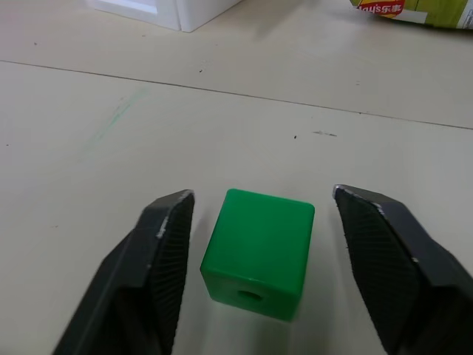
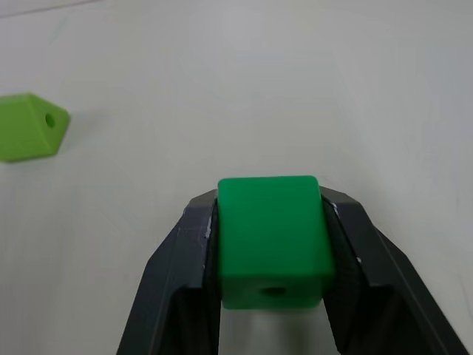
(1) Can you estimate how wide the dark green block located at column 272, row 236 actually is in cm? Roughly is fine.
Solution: 3cm
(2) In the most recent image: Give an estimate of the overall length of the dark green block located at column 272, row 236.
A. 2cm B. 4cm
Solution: B
